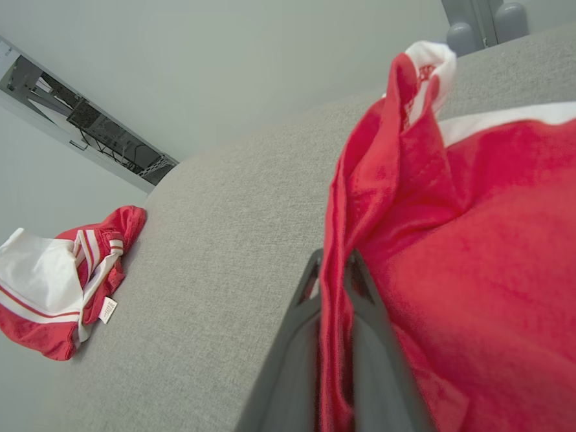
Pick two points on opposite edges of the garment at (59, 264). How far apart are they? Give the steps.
Physical span ~ 14.4 cm
Opposite edges: (11, 235), (110, 294)
Span in the image = sqrt((110 - 11)**2 + (294 - 235)**2) = 115 px
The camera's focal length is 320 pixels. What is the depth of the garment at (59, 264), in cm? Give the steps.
Depth = focal length * physical span / span in the image = 320 * 14.4 / 115 = 40.1 cm
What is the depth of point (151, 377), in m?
0.26
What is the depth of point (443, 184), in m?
0.14
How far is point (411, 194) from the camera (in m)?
0.13
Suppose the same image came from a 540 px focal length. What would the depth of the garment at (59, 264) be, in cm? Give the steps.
Depth = focal length * physical span / span in the image = 540 * 14.4 / 115 = 67.6 cm
